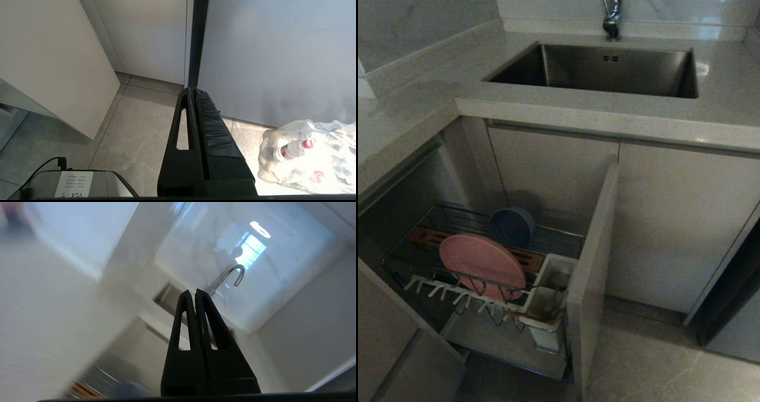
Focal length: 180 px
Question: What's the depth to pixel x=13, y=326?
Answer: 30.9cm

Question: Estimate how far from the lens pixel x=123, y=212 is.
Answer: 47.7cm

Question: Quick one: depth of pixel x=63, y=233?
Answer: 53.2cm

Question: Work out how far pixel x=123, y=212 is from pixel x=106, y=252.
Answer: 12.4cm

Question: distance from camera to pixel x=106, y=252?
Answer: 53.4cm

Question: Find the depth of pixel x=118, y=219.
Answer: 48.6cm

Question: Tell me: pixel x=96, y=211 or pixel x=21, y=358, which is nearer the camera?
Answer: Pixel x=21, y=358

